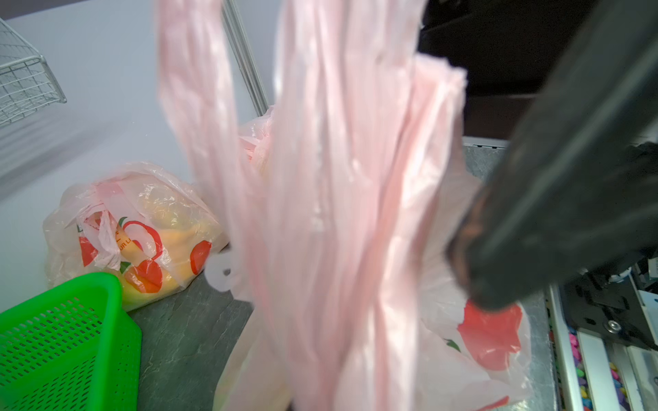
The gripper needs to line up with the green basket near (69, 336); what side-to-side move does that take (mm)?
left by 359 mm
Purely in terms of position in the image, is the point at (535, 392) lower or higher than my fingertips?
lower
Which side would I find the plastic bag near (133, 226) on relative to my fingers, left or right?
left
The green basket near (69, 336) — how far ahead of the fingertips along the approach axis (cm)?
roughly 14 cm
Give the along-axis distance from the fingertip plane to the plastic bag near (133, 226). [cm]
roughly 22 cm
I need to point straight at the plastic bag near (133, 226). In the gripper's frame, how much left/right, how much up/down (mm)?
left by 284 mm, down by 89 mm
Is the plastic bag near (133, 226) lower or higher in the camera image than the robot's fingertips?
higher
